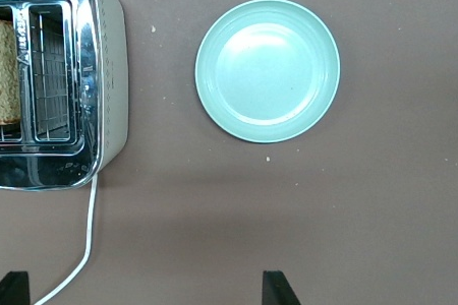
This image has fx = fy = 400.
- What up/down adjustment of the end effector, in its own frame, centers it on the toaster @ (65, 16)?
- 15.6 cm up.
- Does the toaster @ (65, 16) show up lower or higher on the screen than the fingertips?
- Higher.
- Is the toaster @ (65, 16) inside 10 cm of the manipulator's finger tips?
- Nope.
